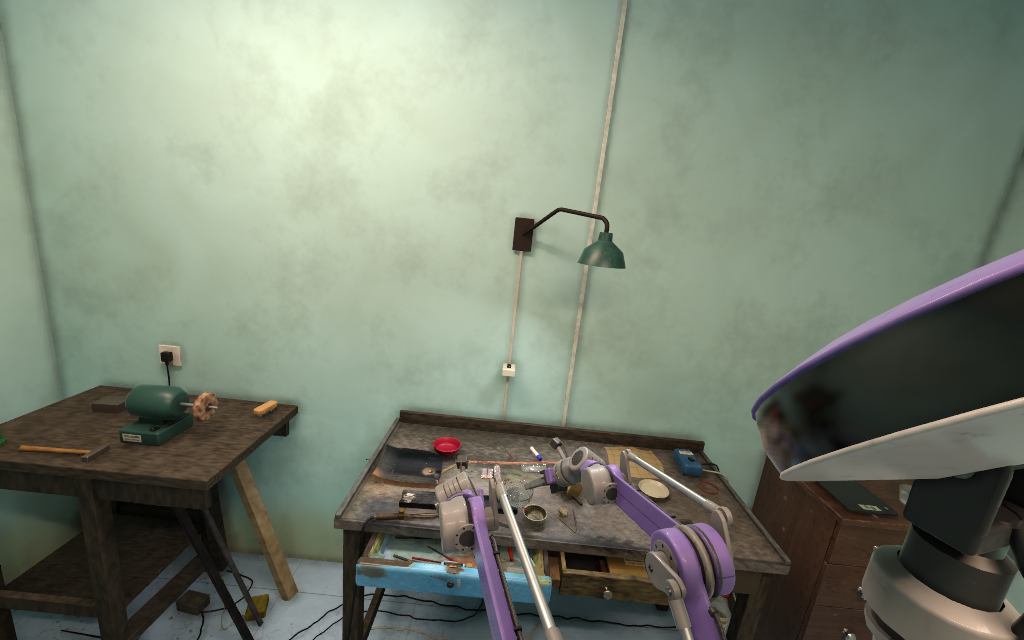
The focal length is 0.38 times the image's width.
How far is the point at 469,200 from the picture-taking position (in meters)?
1.501

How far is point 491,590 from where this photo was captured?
0.557m

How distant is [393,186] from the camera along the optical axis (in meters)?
1.495

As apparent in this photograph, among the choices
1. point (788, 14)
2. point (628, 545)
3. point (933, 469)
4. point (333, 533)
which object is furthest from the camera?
point (333, 533)

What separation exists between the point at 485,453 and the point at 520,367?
1.168 feet

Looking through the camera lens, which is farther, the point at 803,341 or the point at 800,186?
the point at 803,341

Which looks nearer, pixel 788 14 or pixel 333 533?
pixel 788 14

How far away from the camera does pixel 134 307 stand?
162.0cm

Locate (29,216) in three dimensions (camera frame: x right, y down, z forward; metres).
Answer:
(-1.811, -0.388, 1.536)

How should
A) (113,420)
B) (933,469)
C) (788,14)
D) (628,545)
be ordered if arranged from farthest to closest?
(113,420)
(788,14)
(628,545)
(933,469)

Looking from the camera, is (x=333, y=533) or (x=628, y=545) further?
(x=333, y=533)

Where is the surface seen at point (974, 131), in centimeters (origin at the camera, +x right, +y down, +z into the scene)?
(159.9, -65.2, 141.5)

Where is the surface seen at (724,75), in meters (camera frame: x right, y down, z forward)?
(0.722, -0.830, 1.390)

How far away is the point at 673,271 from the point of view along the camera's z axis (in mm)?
1546

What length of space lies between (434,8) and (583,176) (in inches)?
29.12

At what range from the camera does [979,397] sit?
0.392 feet

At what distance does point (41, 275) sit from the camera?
159.5 cm

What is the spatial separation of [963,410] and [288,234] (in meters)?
1.759

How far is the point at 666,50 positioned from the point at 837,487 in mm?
1620

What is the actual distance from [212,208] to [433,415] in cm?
114.1

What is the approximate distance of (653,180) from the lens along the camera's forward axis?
57.96 inches

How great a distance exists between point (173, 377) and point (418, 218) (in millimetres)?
1226

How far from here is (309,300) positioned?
62.99 inches
